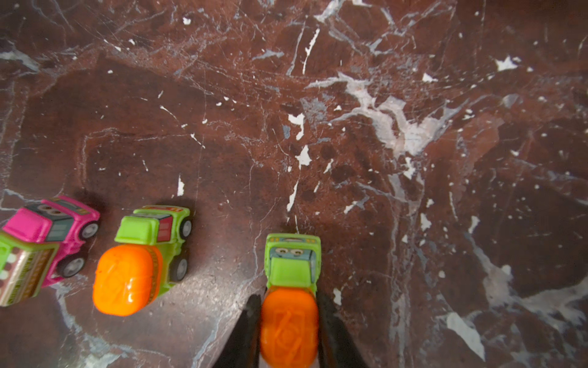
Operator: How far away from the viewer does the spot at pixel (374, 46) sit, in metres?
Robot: 0.141 metres.
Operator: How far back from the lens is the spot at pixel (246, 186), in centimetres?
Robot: 13.5 centimetres.
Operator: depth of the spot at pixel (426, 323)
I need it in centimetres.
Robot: 12.0 centimetres.
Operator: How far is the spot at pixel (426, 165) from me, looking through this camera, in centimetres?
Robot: 13.0 centimetres.
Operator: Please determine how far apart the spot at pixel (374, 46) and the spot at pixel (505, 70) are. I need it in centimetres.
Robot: 8.4 centimetres.
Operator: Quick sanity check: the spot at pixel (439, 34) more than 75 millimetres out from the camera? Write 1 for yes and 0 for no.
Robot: 1
